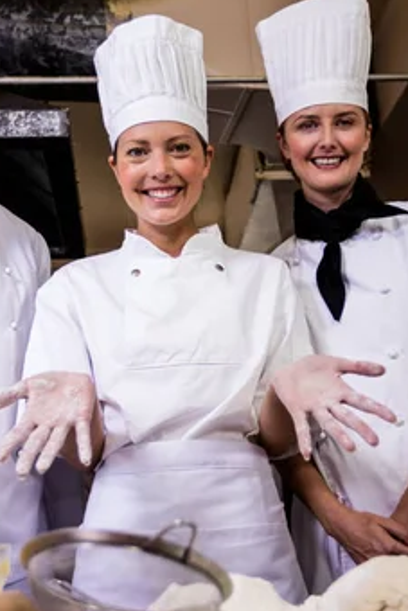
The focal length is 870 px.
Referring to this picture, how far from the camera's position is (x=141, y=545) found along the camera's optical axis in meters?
0.72

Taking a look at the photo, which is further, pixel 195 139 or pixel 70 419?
pixel 195 139

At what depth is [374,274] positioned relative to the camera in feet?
5.78

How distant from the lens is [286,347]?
158cm

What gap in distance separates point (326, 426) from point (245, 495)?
30 centimetres

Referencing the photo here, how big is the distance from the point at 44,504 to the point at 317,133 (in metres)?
0.94

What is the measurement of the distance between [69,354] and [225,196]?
4364 mm

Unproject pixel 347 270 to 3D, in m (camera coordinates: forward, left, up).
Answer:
(1.79, -0.30, 0.07)

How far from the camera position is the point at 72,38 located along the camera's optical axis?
127 inches

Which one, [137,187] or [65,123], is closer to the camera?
[137,187]

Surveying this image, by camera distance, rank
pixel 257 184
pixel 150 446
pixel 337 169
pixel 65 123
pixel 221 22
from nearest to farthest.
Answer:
pixel 150 446 → pixel 337 169 → pixel 65 123 → pixel 221 22 → pixel 257 184

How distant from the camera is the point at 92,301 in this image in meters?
1.62

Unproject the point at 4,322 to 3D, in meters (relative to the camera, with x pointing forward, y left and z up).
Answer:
(1.73, 0.40, -0.03)

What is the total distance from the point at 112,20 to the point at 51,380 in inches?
95.3

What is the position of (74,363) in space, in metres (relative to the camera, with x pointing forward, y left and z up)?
(1.52, 0.23, -0.10)

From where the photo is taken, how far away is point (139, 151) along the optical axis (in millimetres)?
1640

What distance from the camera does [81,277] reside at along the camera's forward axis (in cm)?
166

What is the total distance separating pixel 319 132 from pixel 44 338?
72cm

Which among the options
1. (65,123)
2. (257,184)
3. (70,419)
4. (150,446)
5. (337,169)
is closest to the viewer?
(70,419)

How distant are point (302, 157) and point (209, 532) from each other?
0.81 metres

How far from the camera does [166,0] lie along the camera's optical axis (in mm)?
3496

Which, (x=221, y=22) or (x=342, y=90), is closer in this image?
(x=342, y=90)

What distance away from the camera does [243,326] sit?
1.57 meters
